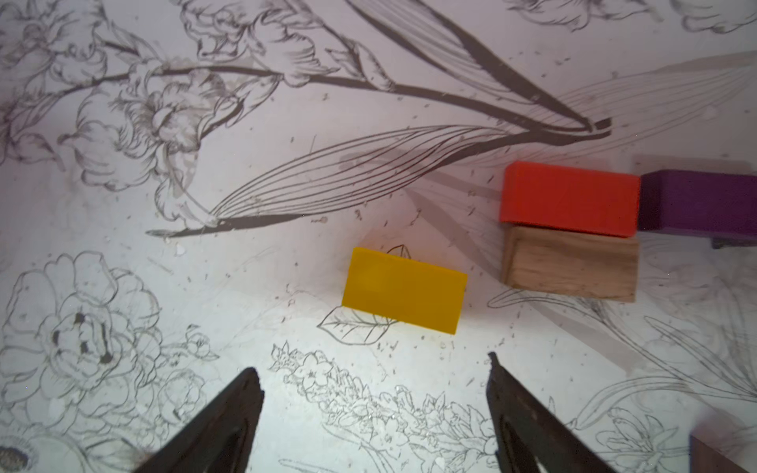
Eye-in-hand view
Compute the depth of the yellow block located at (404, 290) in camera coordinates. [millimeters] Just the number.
137
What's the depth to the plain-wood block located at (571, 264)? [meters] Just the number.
0.133
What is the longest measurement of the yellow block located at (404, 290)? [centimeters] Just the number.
6.0
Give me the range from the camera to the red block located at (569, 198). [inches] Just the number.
5.3
